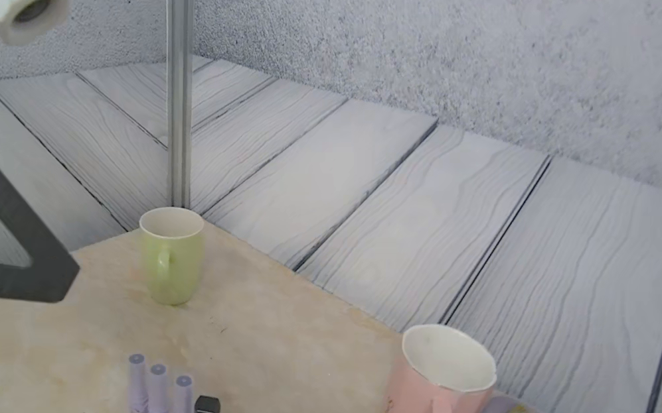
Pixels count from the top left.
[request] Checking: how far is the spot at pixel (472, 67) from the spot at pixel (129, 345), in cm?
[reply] 46.5 cm.
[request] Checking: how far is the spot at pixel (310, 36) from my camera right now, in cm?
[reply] 62.3 cm.
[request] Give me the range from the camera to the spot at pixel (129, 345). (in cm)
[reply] 45.6 cm.
